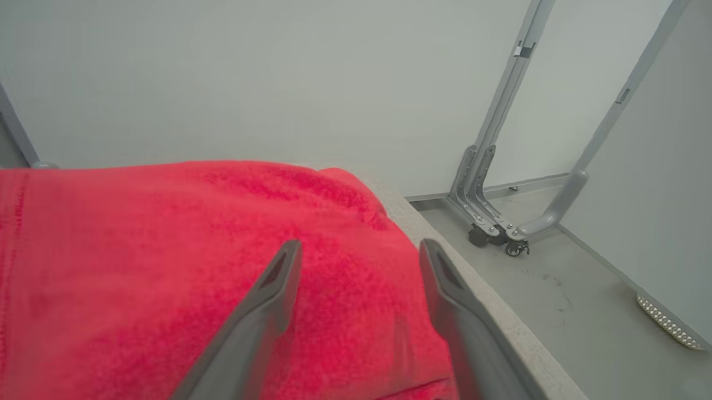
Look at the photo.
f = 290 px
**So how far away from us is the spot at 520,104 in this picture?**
89.3 cm.

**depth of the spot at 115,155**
53.4 cm.

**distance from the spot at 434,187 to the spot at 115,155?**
79.6 cm.

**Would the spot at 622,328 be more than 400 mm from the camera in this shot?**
Yes.

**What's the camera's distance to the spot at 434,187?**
92.7 cm.

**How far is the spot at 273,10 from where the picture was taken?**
51.6 cm.

